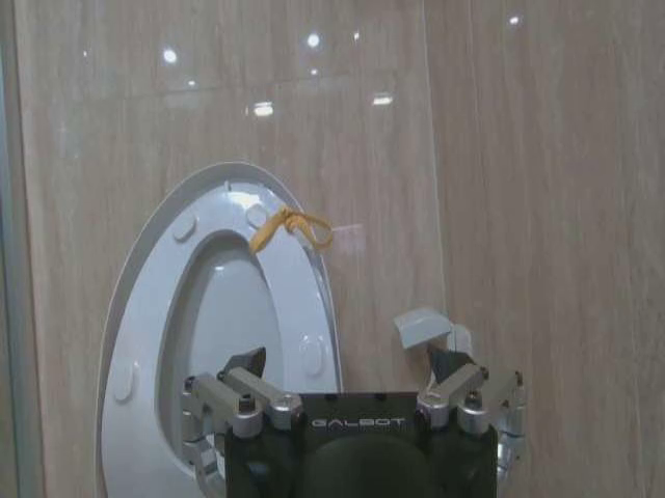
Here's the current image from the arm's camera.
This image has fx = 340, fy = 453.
farther of the point at (x=563, y=208) and the point at (x=533, y=287): the point at (x=533, y=287)
the point at (x=81, y=225) distance from viewpoint: 33.9 in
depth at the point at (x=84, y=122): 34.4 in
the point at (x=251, y=307) camera range: 23.3 in
viewer distance to the point at (x=357, y=43): 35.3 in
the point at (x=626, y=193) depth: 13.0 in
